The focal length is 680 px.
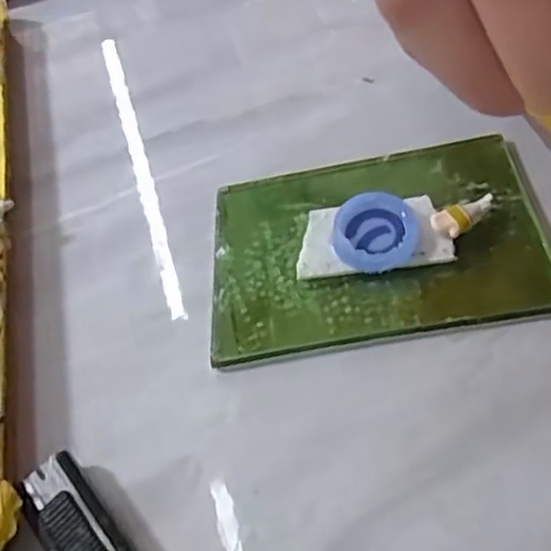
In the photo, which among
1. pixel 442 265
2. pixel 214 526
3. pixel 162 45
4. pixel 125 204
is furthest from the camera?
pixel 162 45

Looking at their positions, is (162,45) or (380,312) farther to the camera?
(162,45)

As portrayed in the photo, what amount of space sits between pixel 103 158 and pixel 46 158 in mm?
22

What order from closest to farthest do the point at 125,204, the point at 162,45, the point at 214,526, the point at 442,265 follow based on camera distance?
1. the point at 214,526
2. the point at 442,265
3. the point at 125,204
4. the point at 162,45

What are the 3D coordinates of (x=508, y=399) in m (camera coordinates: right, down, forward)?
(0.064, 0.033, 0.185)

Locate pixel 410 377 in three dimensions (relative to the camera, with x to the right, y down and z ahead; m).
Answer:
(0.038, 0.028, 0.194)

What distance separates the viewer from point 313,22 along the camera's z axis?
278 millimetres

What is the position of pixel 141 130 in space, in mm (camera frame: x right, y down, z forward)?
(-50, -56, 260)

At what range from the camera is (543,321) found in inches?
7.62

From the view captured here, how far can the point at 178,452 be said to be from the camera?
19.5 centimetres

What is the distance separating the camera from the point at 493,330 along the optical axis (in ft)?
0.640

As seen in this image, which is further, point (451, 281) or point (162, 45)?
point (162, 45)

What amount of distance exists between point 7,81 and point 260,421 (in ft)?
0.591

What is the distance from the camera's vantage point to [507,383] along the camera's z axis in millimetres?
187

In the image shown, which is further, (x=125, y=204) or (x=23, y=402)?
(x=125, y=204)

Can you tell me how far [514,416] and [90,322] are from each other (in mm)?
127

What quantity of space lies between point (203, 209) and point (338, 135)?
0.057 meters

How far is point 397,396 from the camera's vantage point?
193 mm

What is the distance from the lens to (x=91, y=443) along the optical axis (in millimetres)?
199

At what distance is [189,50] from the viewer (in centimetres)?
28.1

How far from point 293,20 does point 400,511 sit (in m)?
0.199

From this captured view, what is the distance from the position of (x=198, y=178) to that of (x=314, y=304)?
0.071 metres

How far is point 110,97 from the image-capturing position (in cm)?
27.0
